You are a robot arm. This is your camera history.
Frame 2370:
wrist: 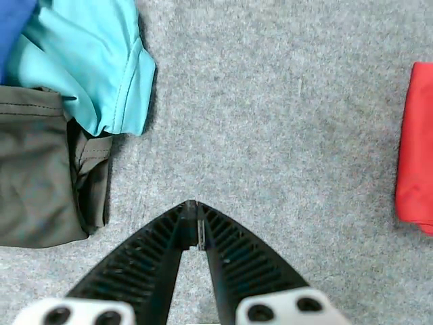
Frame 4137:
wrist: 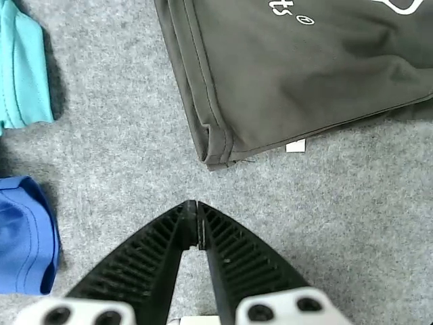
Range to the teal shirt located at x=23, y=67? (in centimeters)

20.1 centimeters

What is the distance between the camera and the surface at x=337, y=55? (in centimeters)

21.4 centimeters

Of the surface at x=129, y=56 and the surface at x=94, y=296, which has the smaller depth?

the surface at x=94, y=296

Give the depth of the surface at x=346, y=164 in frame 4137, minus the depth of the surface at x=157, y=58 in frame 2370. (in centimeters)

-4.7 centimeters

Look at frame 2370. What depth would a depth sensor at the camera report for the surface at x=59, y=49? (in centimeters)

24.9 centimeters

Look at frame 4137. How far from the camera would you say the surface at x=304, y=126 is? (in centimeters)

22.2 centimeters

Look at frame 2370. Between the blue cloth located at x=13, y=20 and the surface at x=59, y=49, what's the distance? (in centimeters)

3.6 centimeters

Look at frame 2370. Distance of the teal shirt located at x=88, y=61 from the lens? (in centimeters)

25.5 centimeters

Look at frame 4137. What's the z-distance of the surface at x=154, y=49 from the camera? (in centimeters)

21.7 centimeters

